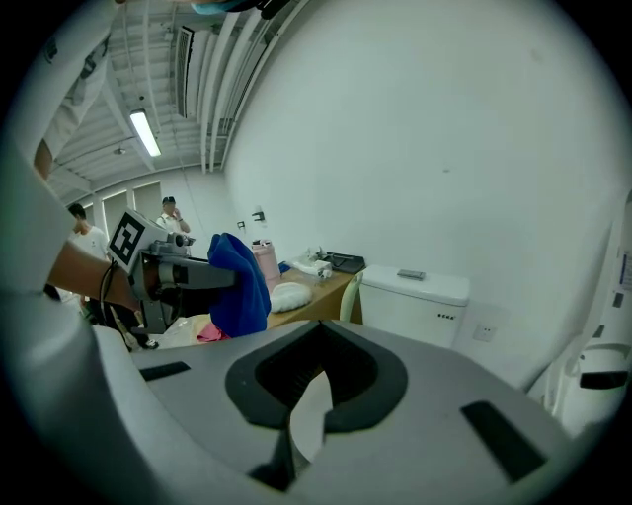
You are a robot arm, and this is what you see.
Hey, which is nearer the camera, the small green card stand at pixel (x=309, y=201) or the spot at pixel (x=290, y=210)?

Not visible.

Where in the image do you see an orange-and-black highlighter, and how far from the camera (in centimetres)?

Not in view.

